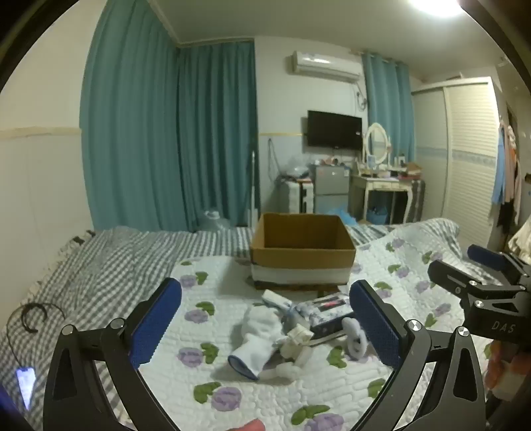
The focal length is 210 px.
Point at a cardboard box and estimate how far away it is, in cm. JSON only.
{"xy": [297, 252], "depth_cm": 38.6}
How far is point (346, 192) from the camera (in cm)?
202.3
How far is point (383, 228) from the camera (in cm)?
68.4
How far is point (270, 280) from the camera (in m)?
0.420
